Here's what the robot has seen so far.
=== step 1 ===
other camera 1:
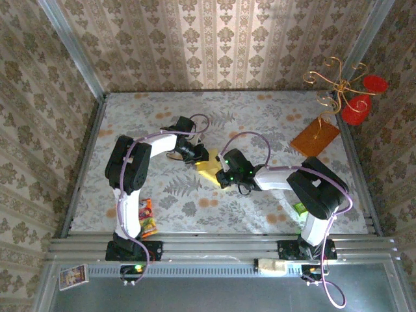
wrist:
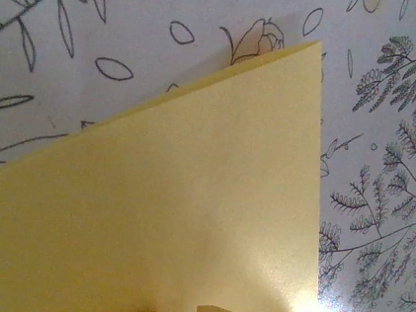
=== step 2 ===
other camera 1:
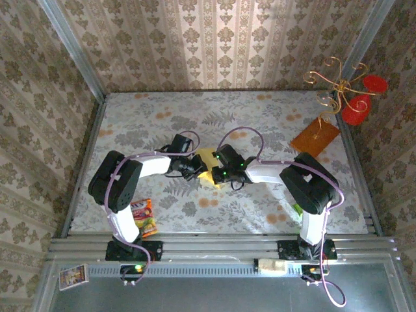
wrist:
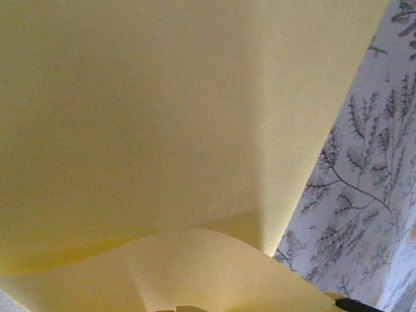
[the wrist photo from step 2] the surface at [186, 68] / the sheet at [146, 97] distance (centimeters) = 1
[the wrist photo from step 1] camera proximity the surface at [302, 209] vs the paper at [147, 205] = paper at [147, 205]
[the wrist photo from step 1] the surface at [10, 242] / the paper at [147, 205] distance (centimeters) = 3
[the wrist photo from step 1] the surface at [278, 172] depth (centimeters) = 10
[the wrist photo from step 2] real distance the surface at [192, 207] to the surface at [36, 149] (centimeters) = 4
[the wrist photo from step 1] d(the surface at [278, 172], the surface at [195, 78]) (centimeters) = 4
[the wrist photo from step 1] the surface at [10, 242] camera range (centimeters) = 6
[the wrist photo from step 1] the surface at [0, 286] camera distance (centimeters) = 6
